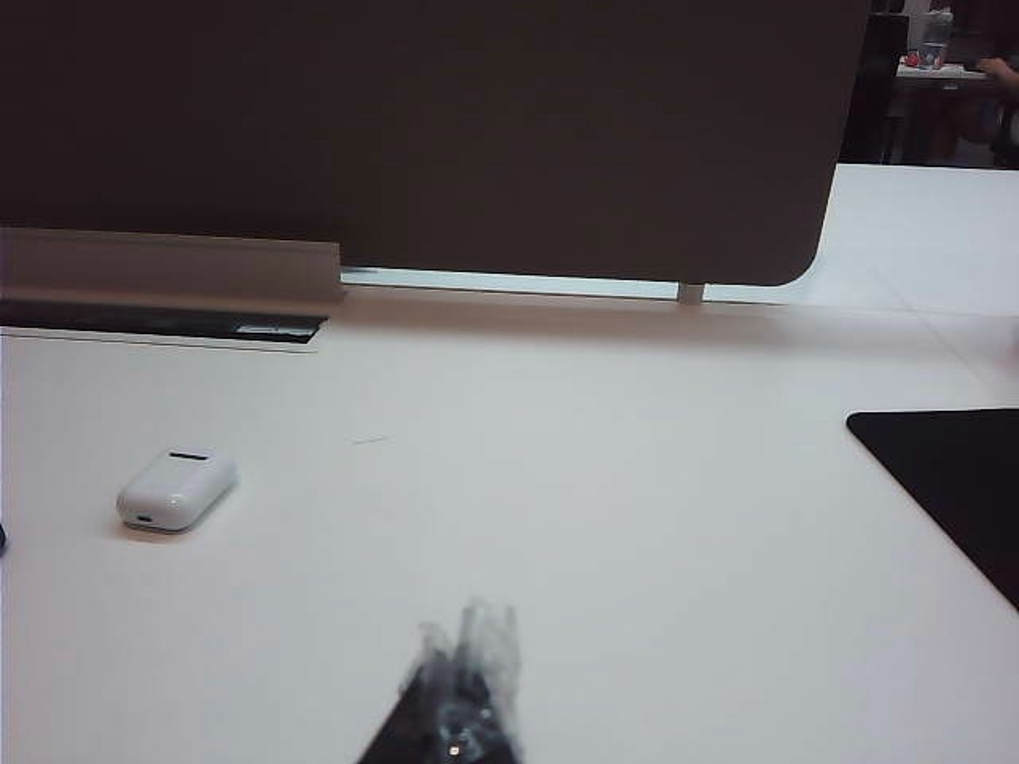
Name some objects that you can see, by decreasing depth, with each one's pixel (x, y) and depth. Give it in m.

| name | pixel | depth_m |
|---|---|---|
| clear plastic bottle | [933, 40] | 3.366 |
| black desk divider panel | [699, 142] | 0.602 |
| black mouse pad | [962, 467] | 0.435 |
| white earbud case | [177, 487] | 0.371 |

